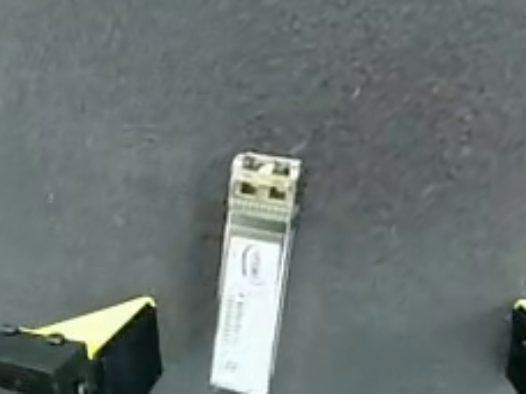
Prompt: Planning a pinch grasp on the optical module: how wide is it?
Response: 1.4 centimetres.

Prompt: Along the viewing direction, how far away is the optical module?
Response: 9.9 centimetres.

